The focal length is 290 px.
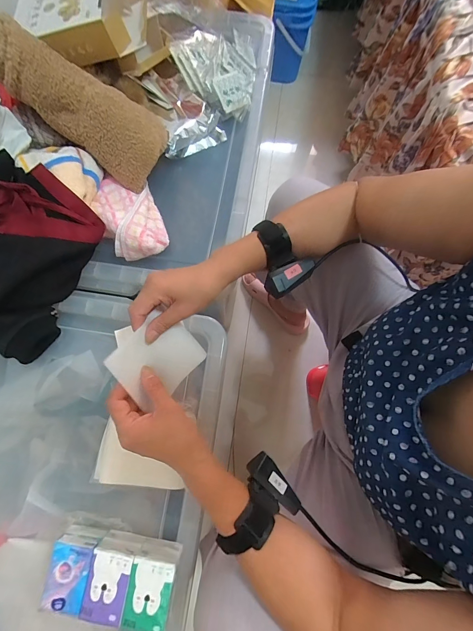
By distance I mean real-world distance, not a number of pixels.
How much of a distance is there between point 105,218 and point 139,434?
358mm

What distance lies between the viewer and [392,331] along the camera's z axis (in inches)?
13.57

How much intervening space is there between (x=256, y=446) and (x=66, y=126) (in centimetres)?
81.5

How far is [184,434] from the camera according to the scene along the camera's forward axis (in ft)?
1.015

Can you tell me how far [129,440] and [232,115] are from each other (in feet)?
1.989

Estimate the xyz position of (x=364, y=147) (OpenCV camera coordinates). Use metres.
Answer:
(0.367, -0.480, 0.825)

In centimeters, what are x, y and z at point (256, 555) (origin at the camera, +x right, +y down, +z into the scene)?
(2.1, 24.0, 28.7)

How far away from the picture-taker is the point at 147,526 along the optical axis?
45.3cm

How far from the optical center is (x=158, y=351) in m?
0.371

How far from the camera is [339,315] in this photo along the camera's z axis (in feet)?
1.630

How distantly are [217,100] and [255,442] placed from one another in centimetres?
81.1

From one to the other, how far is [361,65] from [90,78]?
83.6cm

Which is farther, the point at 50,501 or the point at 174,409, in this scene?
the point at 50,501

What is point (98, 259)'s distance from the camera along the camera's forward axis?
511 millimetres

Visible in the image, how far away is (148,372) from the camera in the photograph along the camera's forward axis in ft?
1.105

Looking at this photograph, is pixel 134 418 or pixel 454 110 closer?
pixel 134 418

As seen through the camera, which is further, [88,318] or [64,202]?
[88,318]

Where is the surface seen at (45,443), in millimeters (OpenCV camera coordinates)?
(-308, 207, 464)

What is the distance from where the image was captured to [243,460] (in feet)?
2.552

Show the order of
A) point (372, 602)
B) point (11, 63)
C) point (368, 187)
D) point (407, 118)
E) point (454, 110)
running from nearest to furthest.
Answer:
point (372, 602)
point (368, 187)
point (11, 63)
point (454, 110)
point (407, 118)

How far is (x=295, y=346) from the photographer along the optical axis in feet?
2.799

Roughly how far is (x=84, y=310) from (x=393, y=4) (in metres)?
1.025

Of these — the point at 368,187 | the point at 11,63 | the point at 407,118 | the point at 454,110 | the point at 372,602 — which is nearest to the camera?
the point at 372,602
